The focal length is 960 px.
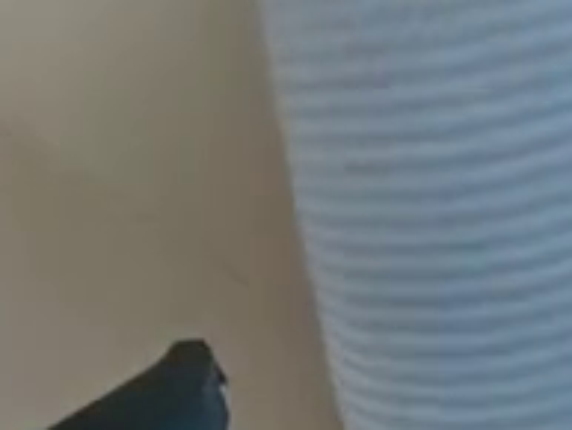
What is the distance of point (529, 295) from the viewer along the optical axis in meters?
0.11

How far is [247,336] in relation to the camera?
0.15m

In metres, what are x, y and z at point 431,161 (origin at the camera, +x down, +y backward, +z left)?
(-0.006, -0.107, -0.017)

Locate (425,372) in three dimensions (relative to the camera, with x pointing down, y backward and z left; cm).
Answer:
(1.9, -11.6, -1.7)

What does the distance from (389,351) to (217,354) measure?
41 mm

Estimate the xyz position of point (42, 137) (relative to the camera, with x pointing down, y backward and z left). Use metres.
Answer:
(-0.011, -0.142, 0.034)

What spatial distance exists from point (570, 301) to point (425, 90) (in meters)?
0.03

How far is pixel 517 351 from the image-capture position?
4.43 inches

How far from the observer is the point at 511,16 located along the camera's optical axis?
0.10 metres

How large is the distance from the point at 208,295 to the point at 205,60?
1.39 inches

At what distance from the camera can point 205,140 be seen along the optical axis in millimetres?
143

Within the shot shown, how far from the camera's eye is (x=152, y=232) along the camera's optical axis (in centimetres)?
14.6

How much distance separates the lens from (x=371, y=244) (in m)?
0.11

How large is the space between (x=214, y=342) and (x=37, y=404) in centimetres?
2.8

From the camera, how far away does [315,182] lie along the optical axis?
11.5 centimetres

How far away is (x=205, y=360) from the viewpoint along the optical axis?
10.4 centimetres
